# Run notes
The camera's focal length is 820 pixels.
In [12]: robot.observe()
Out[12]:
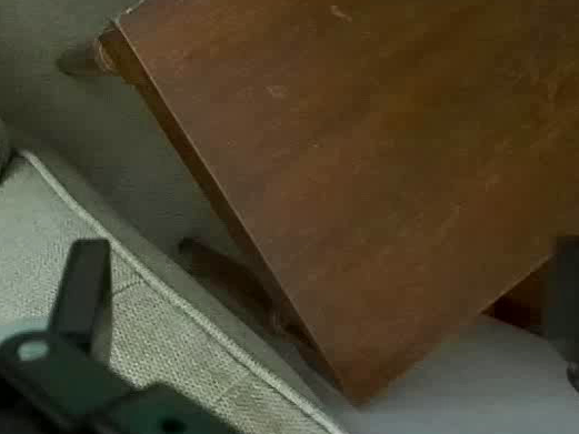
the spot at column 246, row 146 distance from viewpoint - 25.3 in
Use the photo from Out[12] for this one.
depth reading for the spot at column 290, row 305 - 26.8 in
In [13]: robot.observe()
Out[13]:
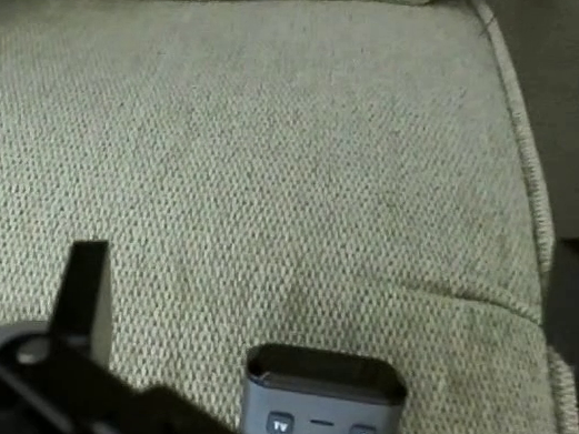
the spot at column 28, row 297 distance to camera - 12.4 in
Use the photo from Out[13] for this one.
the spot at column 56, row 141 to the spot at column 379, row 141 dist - 5.8 in
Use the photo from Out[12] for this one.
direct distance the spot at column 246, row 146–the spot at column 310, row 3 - 4.9 in
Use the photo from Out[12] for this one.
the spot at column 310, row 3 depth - 25.5 in
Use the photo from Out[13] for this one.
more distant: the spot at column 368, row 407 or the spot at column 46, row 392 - the spot at column 368, row 407
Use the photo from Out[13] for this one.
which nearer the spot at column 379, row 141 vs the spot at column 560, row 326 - the spot at column 560, row 326
